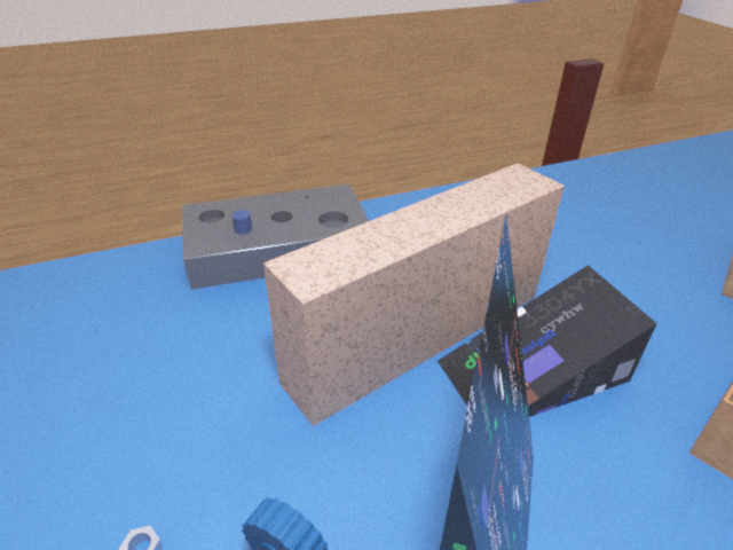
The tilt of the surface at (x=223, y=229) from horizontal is 0 deg.
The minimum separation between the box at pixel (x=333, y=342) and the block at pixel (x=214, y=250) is 0.085 m.
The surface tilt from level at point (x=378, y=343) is 90 deg.
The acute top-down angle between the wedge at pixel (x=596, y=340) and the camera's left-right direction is 22 deg.
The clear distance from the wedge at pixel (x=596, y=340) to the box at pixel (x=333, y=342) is 0.005 m.
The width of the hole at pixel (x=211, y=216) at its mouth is 0.026 m.
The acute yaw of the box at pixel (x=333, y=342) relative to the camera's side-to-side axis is 37 deg.
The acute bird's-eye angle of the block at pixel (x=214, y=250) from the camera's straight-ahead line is 74 deg.
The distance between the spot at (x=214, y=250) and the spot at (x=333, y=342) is 0.198 m.
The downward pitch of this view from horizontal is 38 deg.
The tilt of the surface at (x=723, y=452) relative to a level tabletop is 90 deg.
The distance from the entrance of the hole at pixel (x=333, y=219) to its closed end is 0.011 m.
